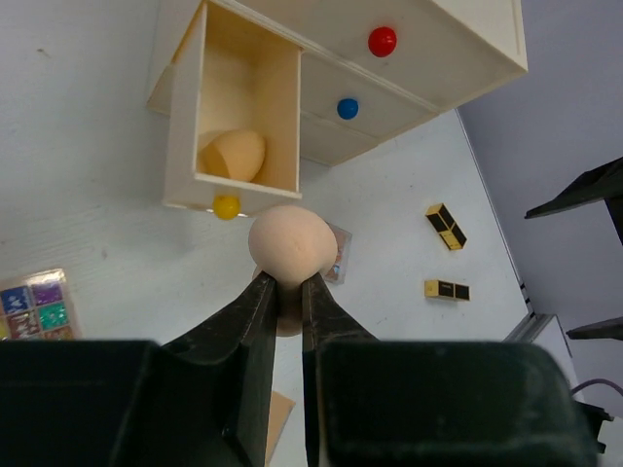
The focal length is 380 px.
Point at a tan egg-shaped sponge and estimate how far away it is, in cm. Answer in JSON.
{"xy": [293, 245], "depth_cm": 13.0}
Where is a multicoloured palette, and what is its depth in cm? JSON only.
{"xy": [35, 304], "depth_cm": 28.7}
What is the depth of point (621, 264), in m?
0.627
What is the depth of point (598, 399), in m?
0.738
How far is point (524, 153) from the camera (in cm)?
67.5
